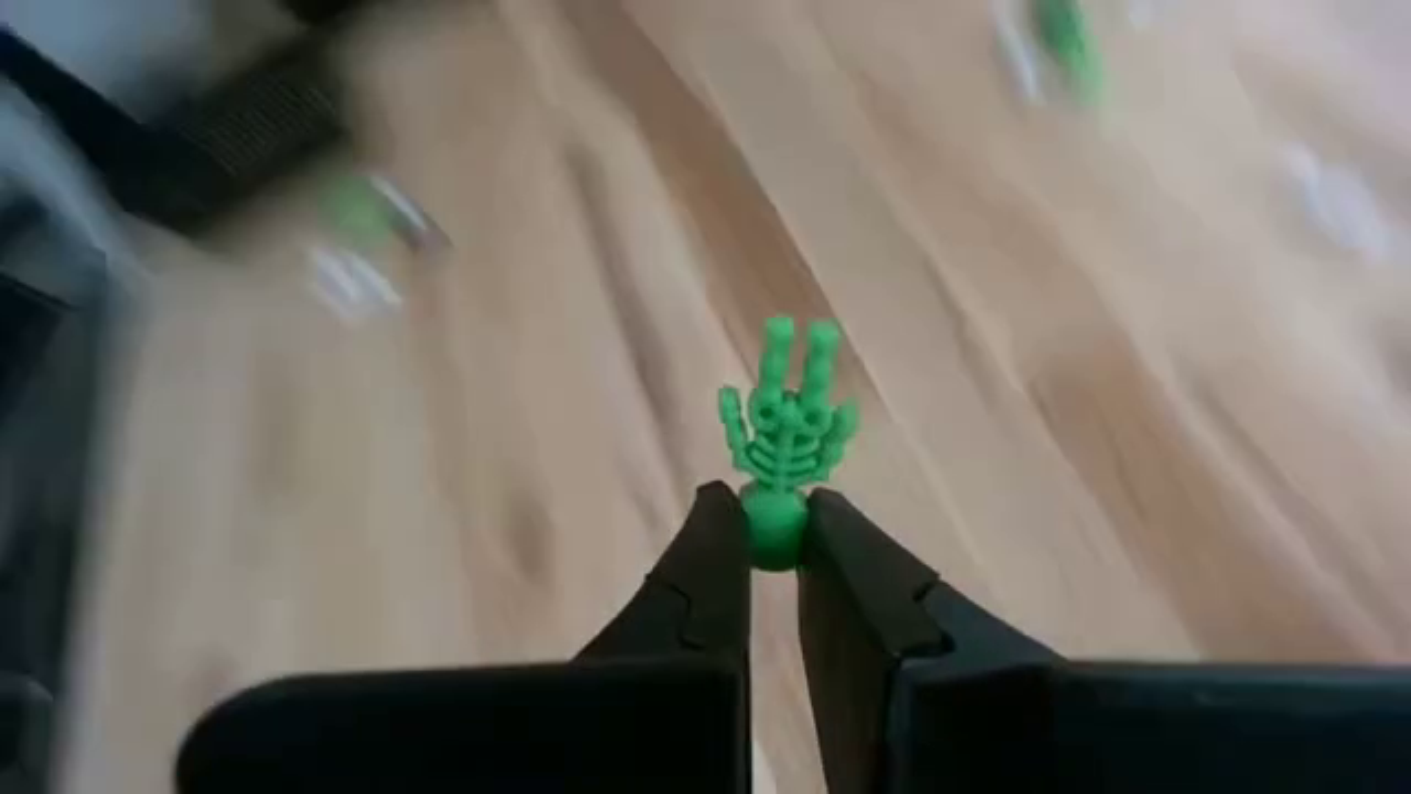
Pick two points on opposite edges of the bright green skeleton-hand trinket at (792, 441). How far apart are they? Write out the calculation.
Actual size ≈ 1.8 cm
Edges: (732, 452), (854, 430)
Size in pixels = sqrt((854 - 732)^2 + (452 - 430)^2) = 124 px
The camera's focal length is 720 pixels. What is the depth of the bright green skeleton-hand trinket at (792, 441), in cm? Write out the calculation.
Depth = focal length * actual size / size in pixels = 720 * 1.8 / 124 = 10.5 cm
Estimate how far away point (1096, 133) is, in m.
0.286
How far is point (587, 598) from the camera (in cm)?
27.1
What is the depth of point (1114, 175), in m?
0.275
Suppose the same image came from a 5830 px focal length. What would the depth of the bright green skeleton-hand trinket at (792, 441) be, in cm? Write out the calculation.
Depth = focal length * actual size / size in pixels = 5830 * 1.8 / 124 = 84.6 cm
